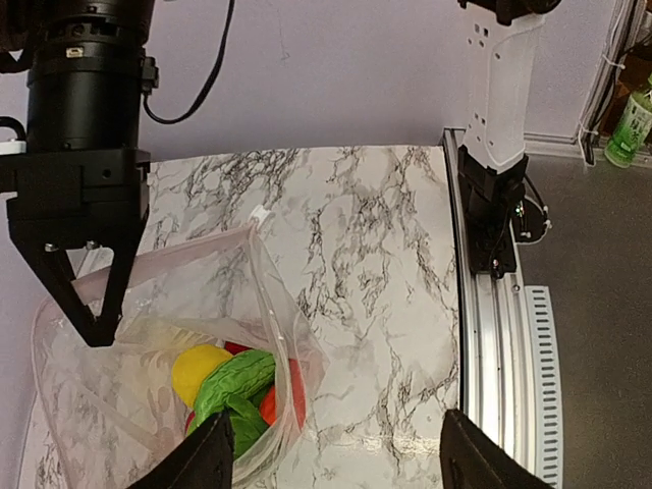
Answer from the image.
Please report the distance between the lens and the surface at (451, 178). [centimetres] Approximately 55.4 centimetres
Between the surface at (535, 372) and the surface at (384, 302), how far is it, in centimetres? Approximately 22.3 centimetres
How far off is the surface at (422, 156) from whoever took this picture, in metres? Approximately 0.590 metres
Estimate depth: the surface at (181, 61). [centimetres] Approximately 53.8 centimetres
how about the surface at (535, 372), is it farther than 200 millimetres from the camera Yes
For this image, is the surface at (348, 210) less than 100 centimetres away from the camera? Yes
